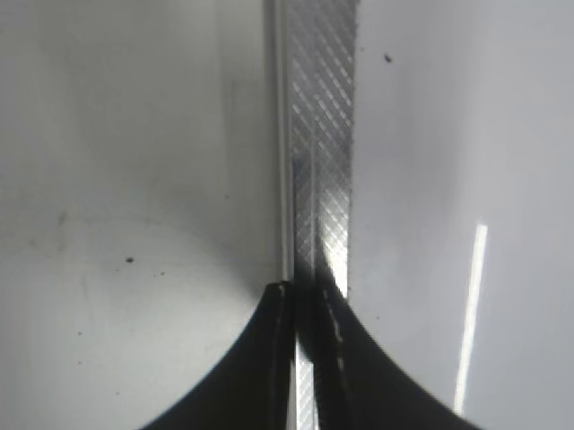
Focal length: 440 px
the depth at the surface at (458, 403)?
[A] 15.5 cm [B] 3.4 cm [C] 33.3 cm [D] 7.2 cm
[A] 15.5 cm
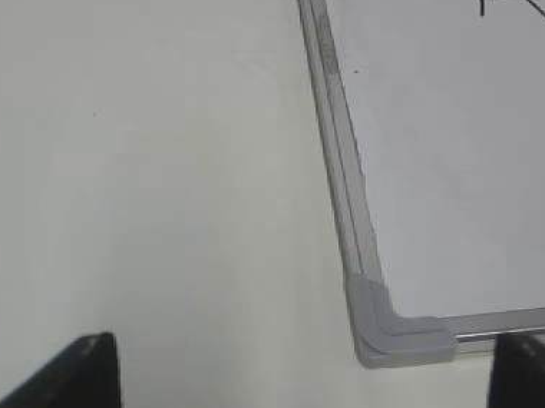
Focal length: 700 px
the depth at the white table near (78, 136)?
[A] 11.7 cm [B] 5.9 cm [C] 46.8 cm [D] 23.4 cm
[C] 46.8 cm
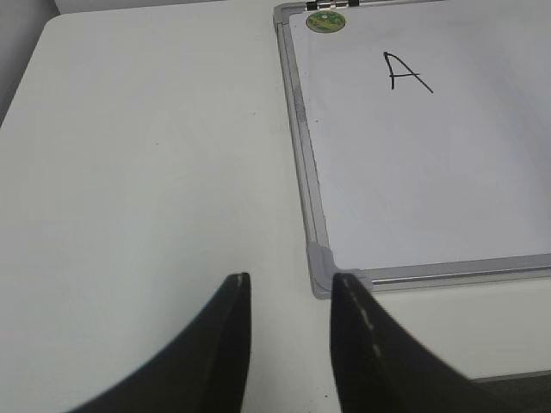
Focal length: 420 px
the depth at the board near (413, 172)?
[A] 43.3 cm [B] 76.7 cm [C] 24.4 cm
[A] 43.3 cm
